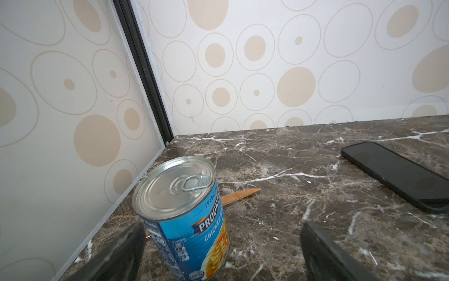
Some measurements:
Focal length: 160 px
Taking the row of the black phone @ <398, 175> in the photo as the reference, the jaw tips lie below it.
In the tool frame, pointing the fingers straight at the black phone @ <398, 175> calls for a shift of 28.5 centimeters right and 7.2 centimeters down.
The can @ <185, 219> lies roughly 5.3 centimeters from the fingertips.
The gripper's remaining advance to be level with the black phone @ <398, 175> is 13.6 centimeters.
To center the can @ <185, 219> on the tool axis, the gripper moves 3.1 centimeters left and 3.0 centimeters down.
